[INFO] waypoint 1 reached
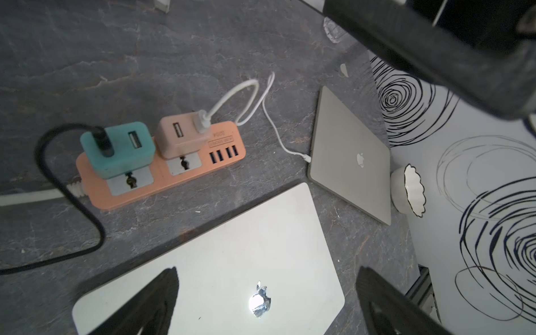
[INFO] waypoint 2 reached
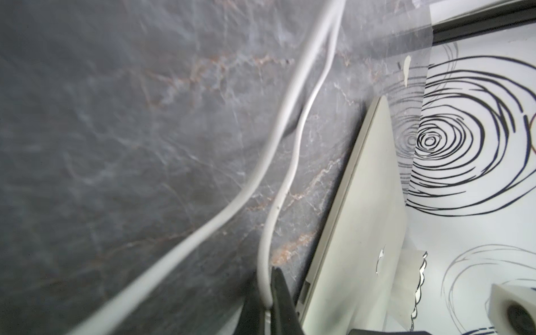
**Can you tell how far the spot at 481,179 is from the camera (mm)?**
383 mm

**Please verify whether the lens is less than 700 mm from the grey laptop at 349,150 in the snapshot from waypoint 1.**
yes

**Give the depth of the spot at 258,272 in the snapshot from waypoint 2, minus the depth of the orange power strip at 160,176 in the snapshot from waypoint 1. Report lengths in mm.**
-99 mm

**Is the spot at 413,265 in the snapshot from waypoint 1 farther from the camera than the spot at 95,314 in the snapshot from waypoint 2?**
yes

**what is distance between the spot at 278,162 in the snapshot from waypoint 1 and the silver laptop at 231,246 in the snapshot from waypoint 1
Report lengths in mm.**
145 mm

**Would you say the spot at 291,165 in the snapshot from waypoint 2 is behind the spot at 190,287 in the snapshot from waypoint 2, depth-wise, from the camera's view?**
yes

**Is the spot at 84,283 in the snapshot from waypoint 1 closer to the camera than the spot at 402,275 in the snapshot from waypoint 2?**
yes

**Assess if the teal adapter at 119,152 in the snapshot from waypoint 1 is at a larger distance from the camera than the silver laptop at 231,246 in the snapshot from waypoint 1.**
no

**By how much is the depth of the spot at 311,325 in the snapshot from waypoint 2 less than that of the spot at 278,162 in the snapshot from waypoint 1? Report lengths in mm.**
199 mm

